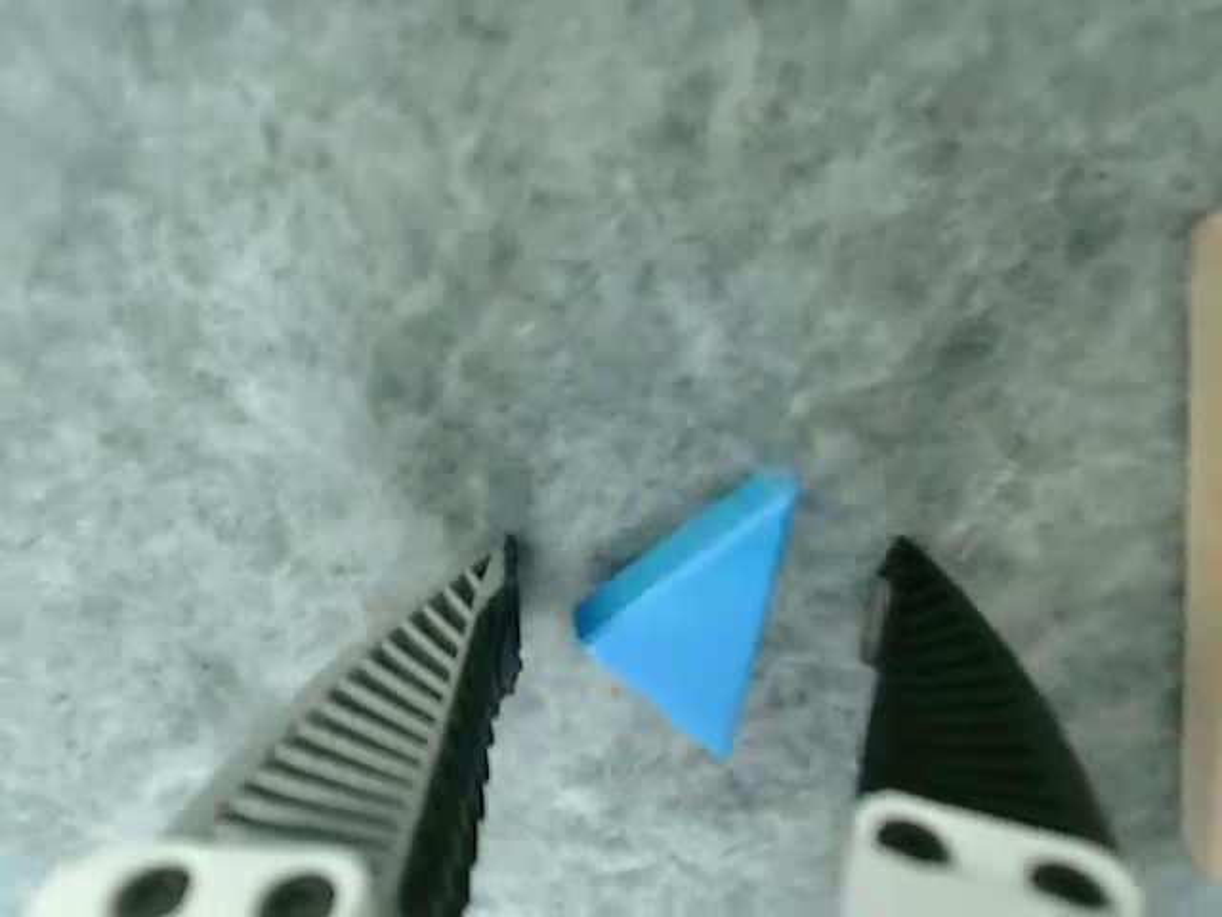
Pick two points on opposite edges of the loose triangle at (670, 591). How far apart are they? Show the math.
Physical span ≈ 2.1 cm
Endpoints: (614, 576), (767, 617)
Apparent span = √((767 − 614)² + (617 − 576)²) = 158 px
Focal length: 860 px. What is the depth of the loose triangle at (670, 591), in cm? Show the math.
Depth = focal length × physical span / apparent span = 860 × 2.1 / 158 = 11.4 cm
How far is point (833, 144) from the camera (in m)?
0.09
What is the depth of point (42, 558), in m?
0.11
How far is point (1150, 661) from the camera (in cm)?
13.3
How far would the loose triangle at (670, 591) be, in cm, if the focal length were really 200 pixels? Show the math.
Depth = focal length × physical span / apparent span = 200 × 2.1 / 158 = 2.7 cm
